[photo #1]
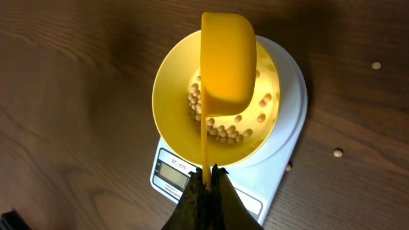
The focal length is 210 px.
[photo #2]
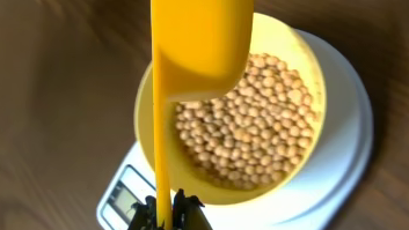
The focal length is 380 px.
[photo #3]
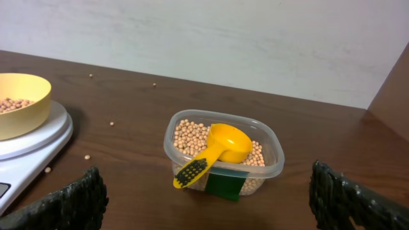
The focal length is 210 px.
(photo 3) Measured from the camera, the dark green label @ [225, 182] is 25.8 cm away.
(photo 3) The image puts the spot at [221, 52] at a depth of 57.3 cm.
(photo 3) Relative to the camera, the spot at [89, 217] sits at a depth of 8.3 cm.
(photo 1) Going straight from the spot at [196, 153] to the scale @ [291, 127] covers 9.0 cm.
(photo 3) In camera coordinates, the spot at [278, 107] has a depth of 56.6 cm.
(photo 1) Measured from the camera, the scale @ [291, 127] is 19.0 cm away.
